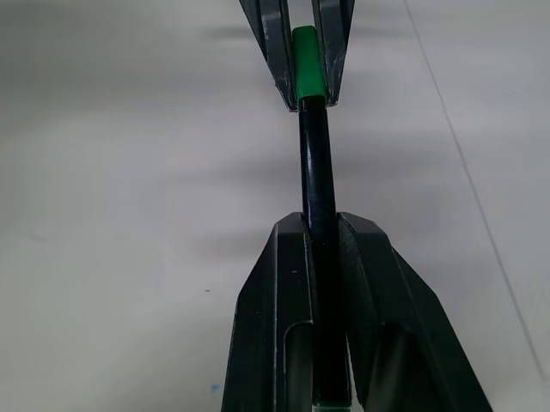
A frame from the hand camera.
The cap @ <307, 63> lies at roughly 4.2 in from the camera.
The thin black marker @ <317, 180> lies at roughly 3.7 in from the camera.
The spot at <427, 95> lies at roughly 11.4 in from the camera.
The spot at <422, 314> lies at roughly 2.4 in from the camera.
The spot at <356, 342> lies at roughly 2.7 in from the camera.
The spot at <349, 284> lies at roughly 3.0 in from the camera.
